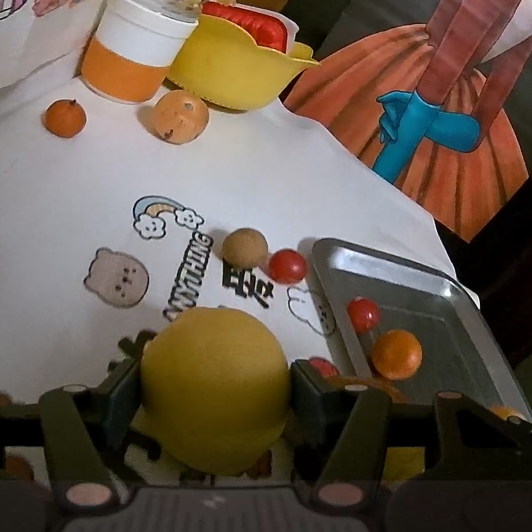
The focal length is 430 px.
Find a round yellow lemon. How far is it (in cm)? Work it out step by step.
Pixel: (215, 380)
Edges: (141, 382), (289, 400)
Span in pixels = sqrt((289 - 141)**2 + (400 - 382)**2) = 149 px
Physical span ~ 5.0 cm
Distance = focal length * physical span / span in pixels = 430 * 5.0 / 149 = 14.4 cm
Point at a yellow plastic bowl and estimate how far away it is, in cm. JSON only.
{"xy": [240, 67], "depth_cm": 39.4}
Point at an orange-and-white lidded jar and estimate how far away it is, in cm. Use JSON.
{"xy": [136, 38], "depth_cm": 31.4}
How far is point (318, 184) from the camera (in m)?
0.443
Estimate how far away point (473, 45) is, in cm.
66.5
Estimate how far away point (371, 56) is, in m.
0.726
